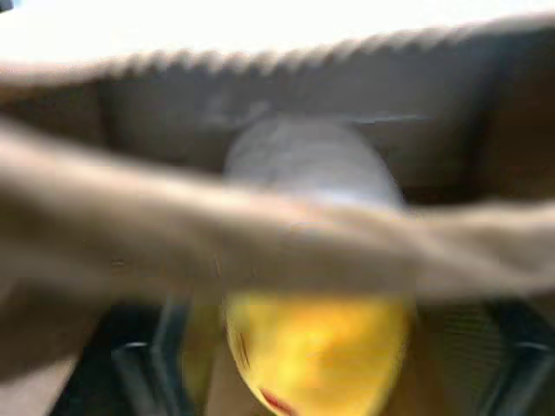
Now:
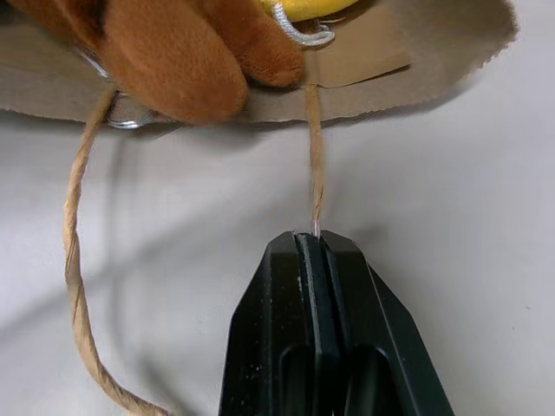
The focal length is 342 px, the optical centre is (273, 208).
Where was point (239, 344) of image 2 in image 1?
on the gripper
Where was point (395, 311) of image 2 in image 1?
on the gripper
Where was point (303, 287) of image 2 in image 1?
on the gripper
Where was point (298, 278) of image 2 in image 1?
on the gripper
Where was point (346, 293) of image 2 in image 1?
on the gripper
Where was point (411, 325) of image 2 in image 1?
on the gripper
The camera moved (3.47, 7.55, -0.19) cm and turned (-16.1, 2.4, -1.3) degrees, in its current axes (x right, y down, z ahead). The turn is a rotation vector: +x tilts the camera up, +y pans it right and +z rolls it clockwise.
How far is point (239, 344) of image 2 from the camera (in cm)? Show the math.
In image 1: it moves with the camera, so can't triangulate
Depth by eye ~ 5.9 cm
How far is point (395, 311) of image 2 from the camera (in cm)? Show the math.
In image 1: it moves with the camera, so can't triangulate
Depth by eye ~ 6.4 cm
